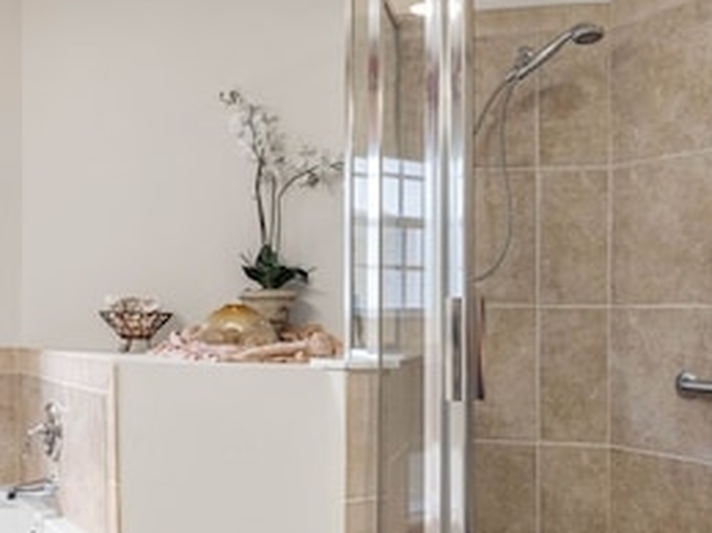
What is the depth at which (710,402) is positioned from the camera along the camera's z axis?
2.00m

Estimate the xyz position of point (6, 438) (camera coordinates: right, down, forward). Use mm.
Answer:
(-1243, 616, 2962)

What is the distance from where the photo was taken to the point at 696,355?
6.64 ft

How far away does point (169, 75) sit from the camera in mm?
3012

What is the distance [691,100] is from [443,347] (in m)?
0.92

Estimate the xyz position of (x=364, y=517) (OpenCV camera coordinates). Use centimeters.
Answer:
(2, 59, 195)

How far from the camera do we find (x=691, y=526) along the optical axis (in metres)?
1.98

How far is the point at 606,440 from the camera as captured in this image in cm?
209

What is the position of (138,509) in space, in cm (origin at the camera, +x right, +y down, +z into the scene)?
(-54, 61, 207)

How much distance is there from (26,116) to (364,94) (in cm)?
154

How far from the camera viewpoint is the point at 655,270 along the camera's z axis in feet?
6.71

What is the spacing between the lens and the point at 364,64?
219 cm

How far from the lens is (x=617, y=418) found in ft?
6.87

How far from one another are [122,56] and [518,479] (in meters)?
2.06

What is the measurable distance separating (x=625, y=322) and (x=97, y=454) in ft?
4.64

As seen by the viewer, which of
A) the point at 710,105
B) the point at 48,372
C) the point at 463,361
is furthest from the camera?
the point at 48,372

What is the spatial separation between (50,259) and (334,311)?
42.3 inches

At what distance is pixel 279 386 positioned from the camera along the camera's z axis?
201 cm

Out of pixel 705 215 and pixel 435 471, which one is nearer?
pixel 435 471

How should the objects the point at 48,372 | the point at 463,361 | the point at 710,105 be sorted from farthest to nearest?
the point at 48,372, the point at 710,105, the point at 463,361

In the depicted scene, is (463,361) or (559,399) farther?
(559,399)

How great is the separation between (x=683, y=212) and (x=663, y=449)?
1.89 feet

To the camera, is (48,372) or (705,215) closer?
(705,215)
